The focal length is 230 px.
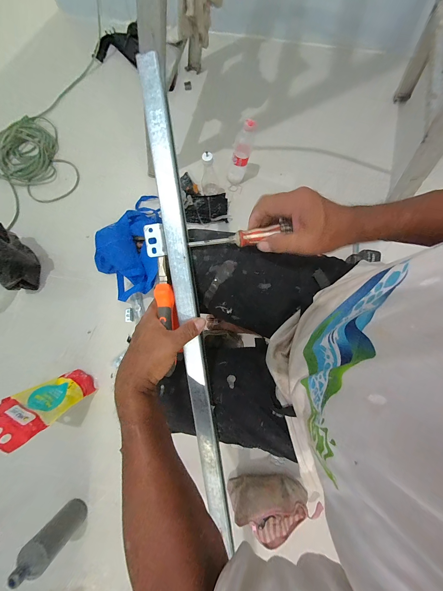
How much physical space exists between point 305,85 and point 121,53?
82.1 cm

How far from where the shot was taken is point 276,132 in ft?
3.09

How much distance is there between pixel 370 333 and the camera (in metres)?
0.23

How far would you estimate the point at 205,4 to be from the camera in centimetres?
56.0

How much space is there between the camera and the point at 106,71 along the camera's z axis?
101.7 centimetres

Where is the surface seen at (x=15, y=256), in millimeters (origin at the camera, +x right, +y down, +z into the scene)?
(-648, -122, 729)

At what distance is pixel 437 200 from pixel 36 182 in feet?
3.99

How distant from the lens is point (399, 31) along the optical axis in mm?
979

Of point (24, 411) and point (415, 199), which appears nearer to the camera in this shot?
point (415, 199)

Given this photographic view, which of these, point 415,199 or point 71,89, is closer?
point 415,199

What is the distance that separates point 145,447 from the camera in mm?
259

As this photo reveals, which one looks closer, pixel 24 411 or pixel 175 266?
pixel 175 266

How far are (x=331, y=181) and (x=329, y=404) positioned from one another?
0.96 metres

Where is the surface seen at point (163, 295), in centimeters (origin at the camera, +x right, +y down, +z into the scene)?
(-8.4, 0.0, 33.1)

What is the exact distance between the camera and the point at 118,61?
3.343ft

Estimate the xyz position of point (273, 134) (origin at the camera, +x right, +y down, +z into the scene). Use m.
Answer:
(0.208, -0.646, 0.926)

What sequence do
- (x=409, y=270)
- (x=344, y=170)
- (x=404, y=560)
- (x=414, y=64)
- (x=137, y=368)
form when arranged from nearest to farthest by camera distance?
(x=404, y=560), (x=409, y=270), (x=137, y=368), (x=344, y=170), (x=414, y=64)

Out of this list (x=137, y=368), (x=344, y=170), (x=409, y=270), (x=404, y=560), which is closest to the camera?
(x=404, y=560)

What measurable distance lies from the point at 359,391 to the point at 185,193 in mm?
764

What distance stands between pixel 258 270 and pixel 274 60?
116.9cm

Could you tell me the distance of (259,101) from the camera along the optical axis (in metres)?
1.06

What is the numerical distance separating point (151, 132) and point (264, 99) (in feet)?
3.44

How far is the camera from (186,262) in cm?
33.5
